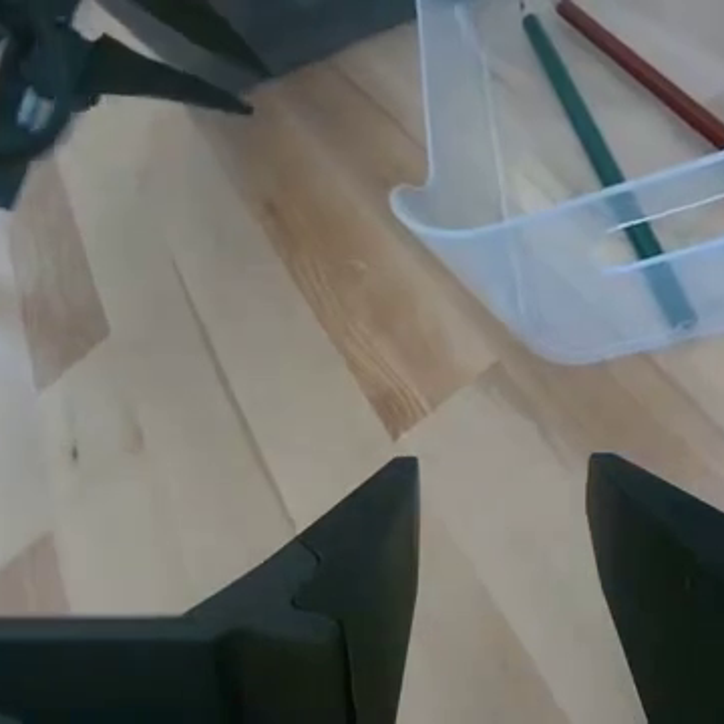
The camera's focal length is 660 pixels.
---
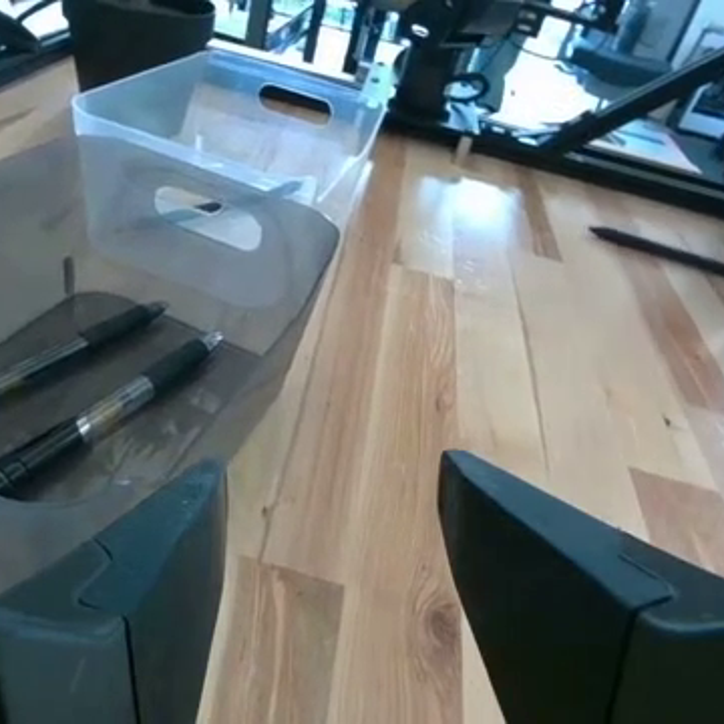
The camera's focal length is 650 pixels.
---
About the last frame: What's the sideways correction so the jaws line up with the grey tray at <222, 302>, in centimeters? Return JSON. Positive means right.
{"right_cm": -4}
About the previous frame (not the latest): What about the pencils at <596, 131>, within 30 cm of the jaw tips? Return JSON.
{"result": true}
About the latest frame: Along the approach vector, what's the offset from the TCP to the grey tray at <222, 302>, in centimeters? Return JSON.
{"result_cm": 23}
